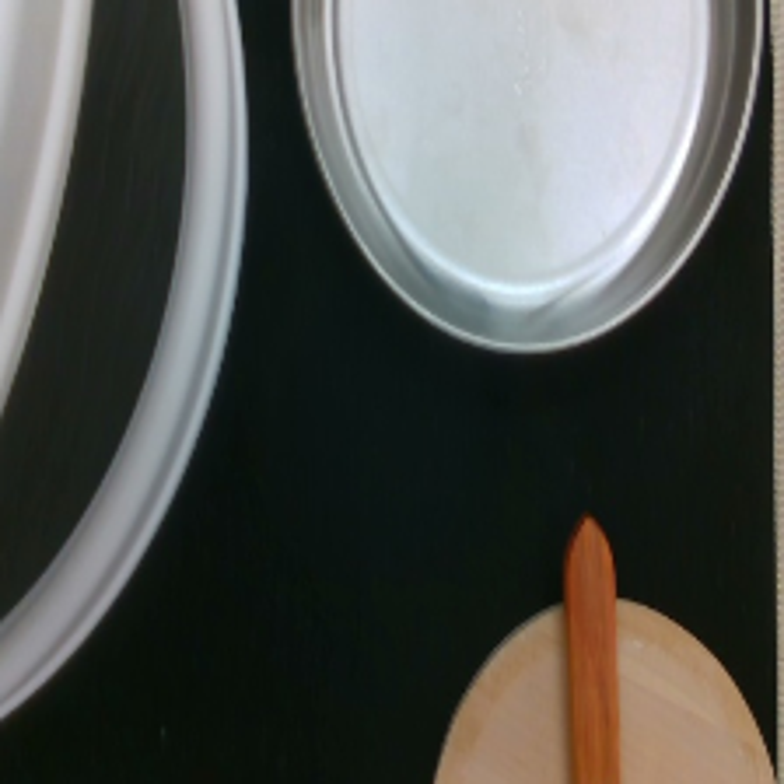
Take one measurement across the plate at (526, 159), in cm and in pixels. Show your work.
Actual size ≈ 14.7 cm
Edges: (323, 176), (729, 176)
Apparent size = 729 − 323 = 406 px
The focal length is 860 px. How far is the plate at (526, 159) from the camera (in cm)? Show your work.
Depth = focal length × actual size / apparent size = 860 × 14.7 / 406 = 31.1 cm
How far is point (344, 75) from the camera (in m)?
0.316
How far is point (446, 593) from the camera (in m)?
0.314
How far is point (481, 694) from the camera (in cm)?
31.2
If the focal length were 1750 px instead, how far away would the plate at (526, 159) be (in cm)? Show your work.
Depth = focal length × actual size / apparent size = 1750 × 14.7 / 406 = 63.4 cm
